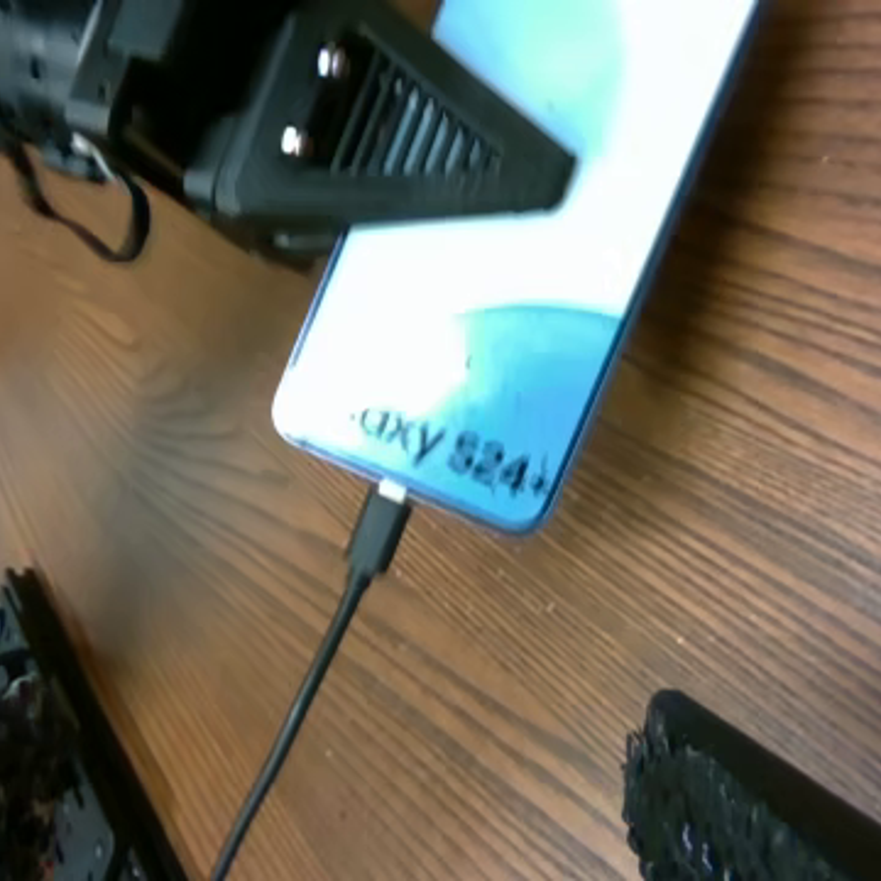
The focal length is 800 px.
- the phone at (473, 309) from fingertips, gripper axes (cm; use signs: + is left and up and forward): -2.7, 1.8, 11.9
